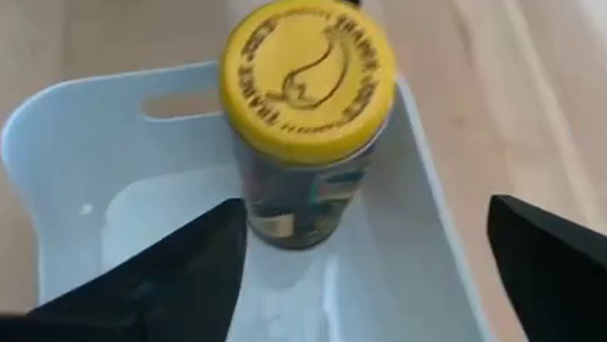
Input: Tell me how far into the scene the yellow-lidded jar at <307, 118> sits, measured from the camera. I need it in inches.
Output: 4.9
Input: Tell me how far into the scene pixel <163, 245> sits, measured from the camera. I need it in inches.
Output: 3.2
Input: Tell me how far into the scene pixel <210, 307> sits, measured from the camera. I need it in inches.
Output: 3.3
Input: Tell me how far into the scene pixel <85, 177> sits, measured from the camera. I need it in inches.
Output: 7.5
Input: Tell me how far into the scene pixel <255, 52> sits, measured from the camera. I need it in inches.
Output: 5.1
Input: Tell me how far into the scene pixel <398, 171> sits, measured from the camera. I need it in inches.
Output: 7.2
